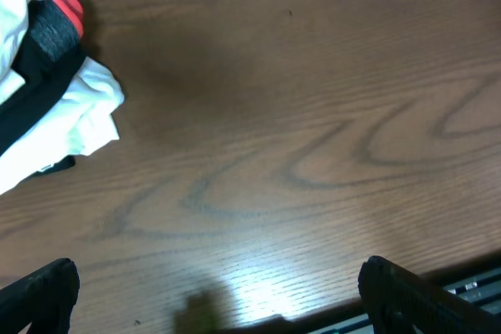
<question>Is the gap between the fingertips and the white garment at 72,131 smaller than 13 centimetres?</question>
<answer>no</answer>
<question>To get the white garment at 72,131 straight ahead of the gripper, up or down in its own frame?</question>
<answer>down</answer>
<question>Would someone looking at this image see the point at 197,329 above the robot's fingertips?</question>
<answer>no</answer>
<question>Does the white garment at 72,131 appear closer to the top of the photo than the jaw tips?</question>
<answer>yes</answer>
